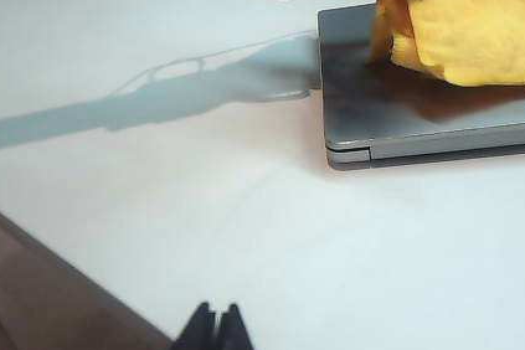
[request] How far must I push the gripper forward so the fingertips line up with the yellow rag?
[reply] 28.5 centimetres
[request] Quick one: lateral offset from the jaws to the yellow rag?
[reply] 16.5 centimetres to the right
